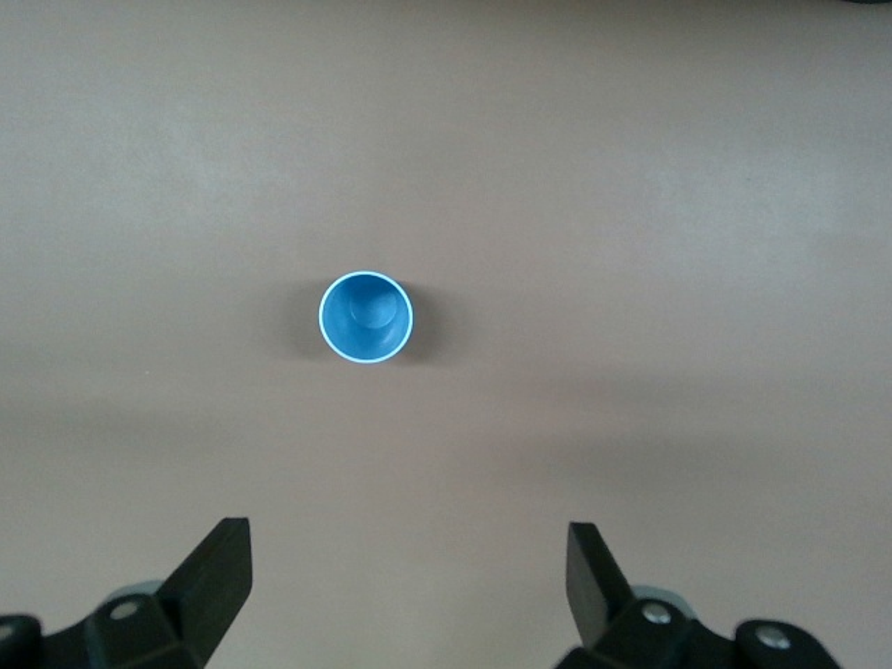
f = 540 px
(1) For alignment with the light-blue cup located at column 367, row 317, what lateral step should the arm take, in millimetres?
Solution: Something like 70 mm to the left.
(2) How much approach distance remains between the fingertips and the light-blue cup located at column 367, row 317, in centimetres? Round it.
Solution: Something like 40 cm.
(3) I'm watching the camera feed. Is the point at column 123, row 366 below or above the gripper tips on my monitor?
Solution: The point at column 123, row 366 appears above the gripper tips in the photo.
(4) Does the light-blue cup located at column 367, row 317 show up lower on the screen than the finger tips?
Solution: No.
